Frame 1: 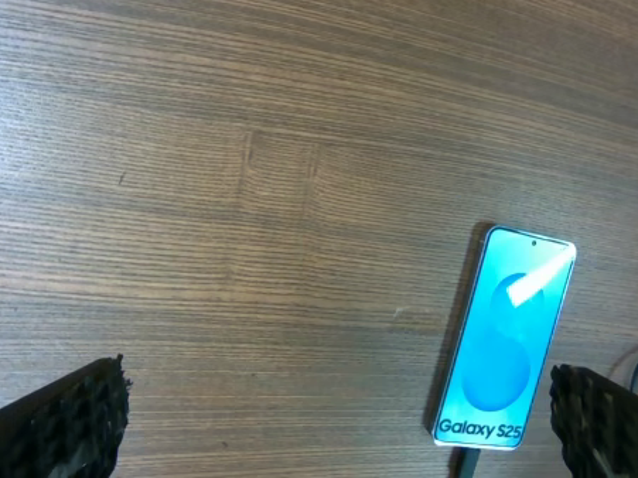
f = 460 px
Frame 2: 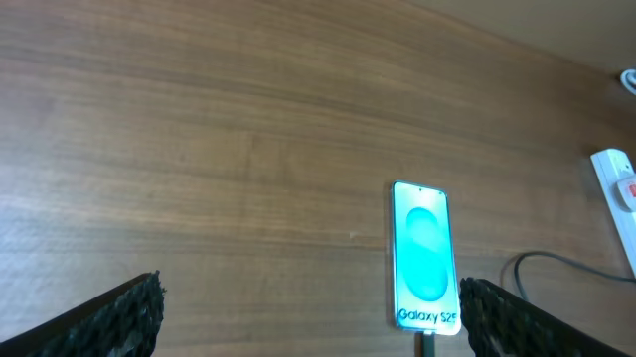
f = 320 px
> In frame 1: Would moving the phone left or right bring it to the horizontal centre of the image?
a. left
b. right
a. left
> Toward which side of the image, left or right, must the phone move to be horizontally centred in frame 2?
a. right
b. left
b. left
